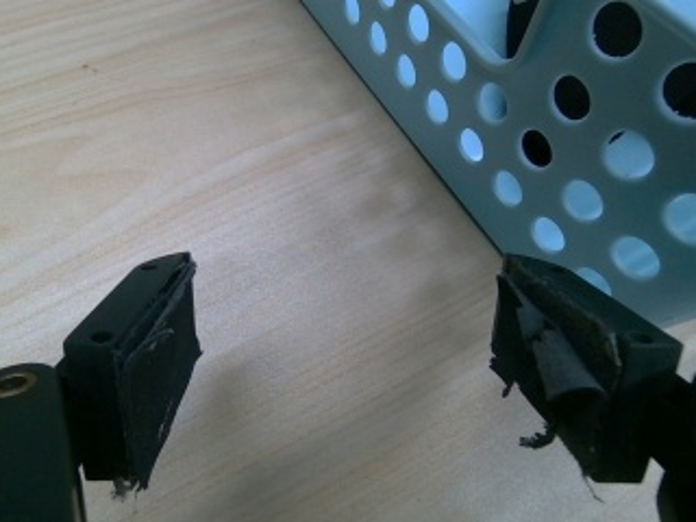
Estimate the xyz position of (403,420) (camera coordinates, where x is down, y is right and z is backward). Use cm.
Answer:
(4.0, 1.4, -11.9)

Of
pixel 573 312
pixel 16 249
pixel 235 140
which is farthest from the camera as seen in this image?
pixel 235 140

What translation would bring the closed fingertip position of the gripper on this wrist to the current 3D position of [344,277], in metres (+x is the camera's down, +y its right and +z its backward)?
(-0.003, -0.001, -0.020)

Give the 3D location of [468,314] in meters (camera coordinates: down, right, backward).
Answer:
(0.015, 0.033, -0.134)

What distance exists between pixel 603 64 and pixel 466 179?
5.3cm

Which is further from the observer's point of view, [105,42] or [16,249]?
[105,42]

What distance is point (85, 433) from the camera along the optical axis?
6.5 centimetres

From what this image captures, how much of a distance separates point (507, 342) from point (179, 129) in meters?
0.118

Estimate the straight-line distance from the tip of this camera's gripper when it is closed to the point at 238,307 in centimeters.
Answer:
3.3

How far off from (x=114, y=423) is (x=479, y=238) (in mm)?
113

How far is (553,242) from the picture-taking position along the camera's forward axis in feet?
0.384

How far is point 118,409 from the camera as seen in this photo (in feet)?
0.208

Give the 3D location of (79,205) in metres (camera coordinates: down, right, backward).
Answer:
(-0.017, -0.080, -0.134)

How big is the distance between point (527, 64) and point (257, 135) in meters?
0.085

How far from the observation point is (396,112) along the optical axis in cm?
15.2

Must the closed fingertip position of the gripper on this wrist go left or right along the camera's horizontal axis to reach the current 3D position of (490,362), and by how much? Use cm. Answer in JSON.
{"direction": "right", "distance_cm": 3.6}

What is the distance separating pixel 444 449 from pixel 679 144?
8.1 cm

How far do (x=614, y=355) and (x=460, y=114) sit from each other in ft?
0.249

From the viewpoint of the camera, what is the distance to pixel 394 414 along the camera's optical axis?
12.0cm

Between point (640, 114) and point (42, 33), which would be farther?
point (42, 33)

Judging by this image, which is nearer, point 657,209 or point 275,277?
point 657,209

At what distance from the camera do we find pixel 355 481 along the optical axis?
0.367 feet

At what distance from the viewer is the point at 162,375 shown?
0.077 meters

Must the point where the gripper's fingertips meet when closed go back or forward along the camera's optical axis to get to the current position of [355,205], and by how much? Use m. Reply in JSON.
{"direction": "forward", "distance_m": 0.031}

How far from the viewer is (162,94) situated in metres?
0.155

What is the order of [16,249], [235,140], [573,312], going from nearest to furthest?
[573,312], [16,249], [235,140]

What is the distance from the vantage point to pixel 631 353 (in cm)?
6.8
